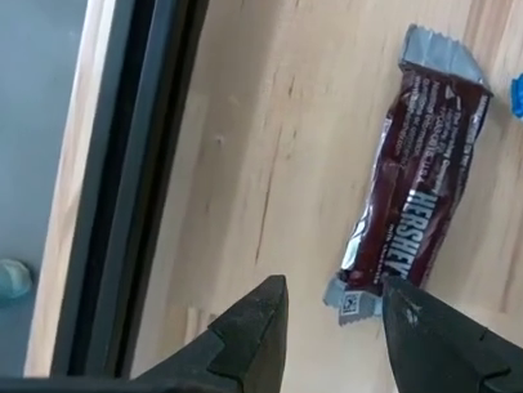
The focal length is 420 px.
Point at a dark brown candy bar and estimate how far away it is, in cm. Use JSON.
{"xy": [434, 119], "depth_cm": 12.0}
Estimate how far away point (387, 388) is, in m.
0.143
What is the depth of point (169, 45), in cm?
12.6
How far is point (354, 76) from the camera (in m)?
0.134
